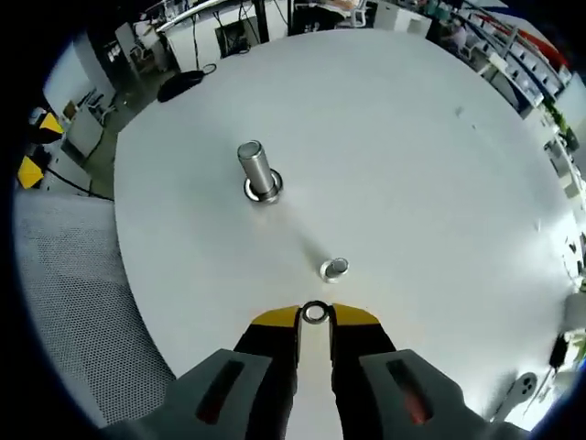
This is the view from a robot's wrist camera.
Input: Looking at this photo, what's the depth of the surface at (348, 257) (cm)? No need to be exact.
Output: Roughly 16 centimetres from the viewpoint.
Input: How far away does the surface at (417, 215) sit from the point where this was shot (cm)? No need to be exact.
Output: Somewhere near 17 centimetres.
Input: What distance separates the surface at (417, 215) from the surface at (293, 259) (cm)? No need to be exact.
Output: They're about 13 centimetres apart.
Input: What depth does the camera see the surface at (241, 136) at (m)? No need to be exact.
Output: I'd say 0.21 metres.
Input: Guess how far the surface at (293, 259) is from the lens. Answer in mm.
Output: 162 millimetres.
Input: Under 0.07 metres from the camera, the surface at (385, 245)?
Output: no
